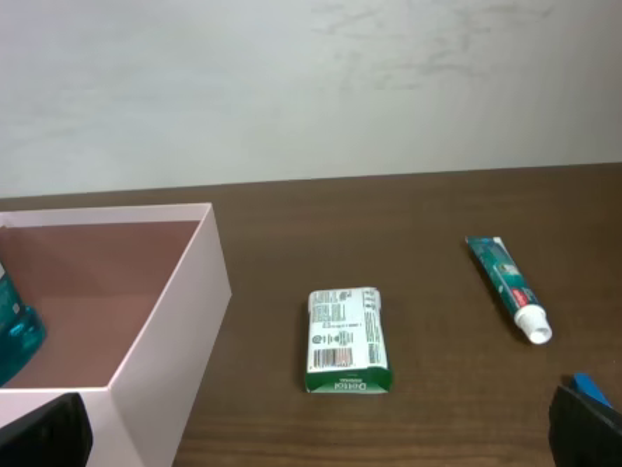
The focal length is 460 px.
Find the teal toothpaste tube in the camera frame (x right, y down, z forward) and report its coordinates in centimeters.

(16.6, -0.4, 42.0)

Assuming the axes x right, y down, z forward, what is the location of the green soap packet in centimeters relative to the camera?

(2.5, 7.6, 29.1)

